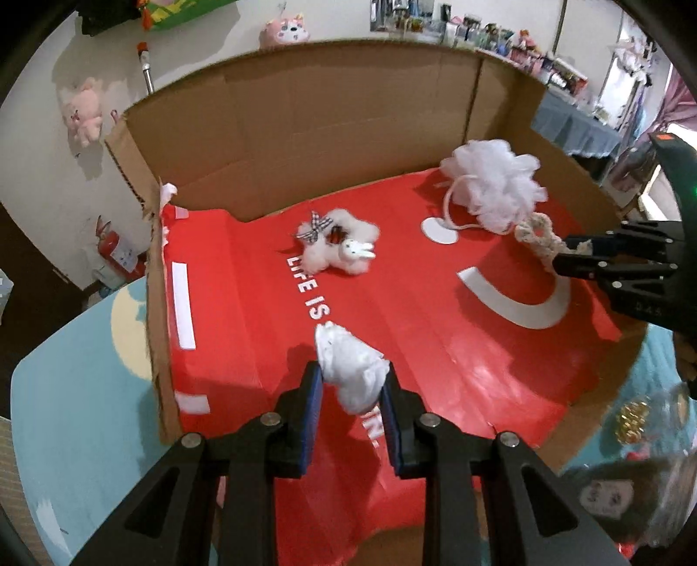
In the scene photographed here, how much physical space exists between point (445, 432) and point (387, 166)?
0.229m

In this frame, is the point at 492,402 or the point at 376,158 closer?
the point at 492,402

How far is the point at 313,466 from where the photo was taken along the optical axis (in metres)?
0.126

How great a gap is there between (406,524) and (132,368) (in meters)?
0.220

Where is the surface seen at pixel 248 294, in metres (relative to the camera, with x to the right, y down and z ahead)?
(-0.067, -0.005, 0.169)

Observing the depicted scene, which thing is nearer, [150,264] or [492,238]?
[150,264]

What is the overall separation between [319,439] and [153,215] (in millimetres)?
168

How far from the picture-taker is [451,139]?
0.221 m

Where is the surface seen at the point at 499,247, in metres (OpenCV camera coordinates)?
(0.132, -0.049, 0.205)

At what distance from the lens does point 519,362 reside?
0.514 ft

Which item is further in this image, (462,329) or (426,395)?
(462,329)

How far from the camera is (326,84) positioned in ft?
0.450

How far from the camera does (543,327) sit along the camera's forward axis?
169 millimetres

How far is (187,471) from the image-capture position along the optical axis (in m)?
0.052

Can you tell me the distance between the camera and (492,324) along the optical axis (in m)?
0.170

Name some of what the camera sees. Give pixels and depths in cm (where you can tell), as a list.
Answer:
- cardboard box (305,131): 16.5 cm
- red printed liner (436,348): 16.3 cm
- teal mat (79,414)
- small bunny (338,246): 18.0 cm

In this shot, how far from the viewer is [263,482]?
54mm

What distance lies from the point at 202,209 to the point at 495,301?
236 mm
